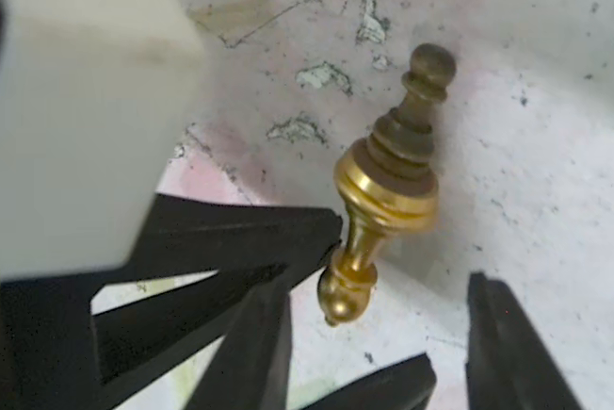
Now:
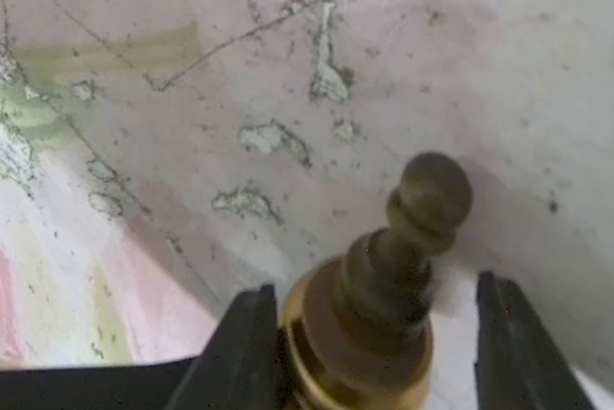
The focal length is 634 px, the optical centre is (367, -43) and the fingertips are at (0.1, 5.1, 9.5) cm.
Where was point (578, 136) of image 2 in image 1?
[541, 51]
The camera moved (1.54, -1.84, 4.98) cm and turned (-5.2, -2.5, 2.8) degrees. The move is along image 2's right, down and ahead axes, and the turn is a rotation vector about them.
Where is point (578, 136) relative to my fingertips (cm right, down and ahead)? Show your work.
Same point in image 1: (541, 51)
Lens distortion: small
Corrected for the turn = (541, 51) rotated by (5.2, 2.5, -2.8) degrees = (572, -16)
Disparity in y = -16 - 136 = -152 px
Pixels from centre = -16 - (-43) = 27 px
Depth = (focal length * move down - pixels from centre * move ahead) / disparity = (634 * (-1.84) - 27 * 4.98) / (-152) = (-1166.56 - 134.46) / (-152) = -1301.02 / (-152) = 8.6 cm
Right of the camera = (x - centre x) * depth / focal length = (578 - 367) * 8.6 / 634 = 2.9 cm
Down from the camera = (y - centre y) * depth / focal length = (136 - (-43)) * 8.6 / 634 = 2.4 cm
From the fingertips = (right, down, depth) - fingertips = (2.9, 2.4, 8.6) - (0.1, 5.1, 9.5) = (2.8, -2.7, -0.9) cm
Would closing now pinch that exact spot? no
